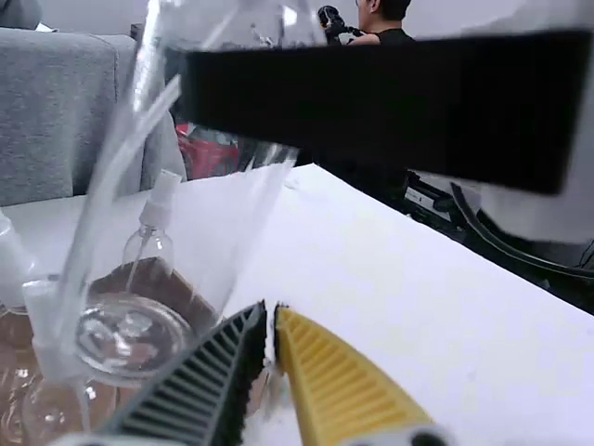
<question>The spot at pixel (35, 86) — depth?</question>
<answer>The spot at pixel (35, 86) sits about 40 cm away.</answer>
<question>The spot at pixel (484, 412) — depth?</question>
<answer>The spot at pixel (484, 412) sits about 36 cm away.</answer>
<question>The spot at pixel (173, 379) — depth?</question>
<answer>The spot at pixel (173, 379) sits about 9 cm away.</answer>
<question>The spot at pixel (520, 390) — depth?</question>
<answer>The spot at pixel (520, 390) sits about 39 cm away.</answer>
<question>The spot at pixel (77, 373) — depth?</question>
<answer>The spot at pixel (77, 373) sits about 18 cm away.</answer>
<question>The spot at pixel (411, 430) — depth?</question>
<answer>The spot at pixel (411, 430) sits about 8 cm away.</answer>
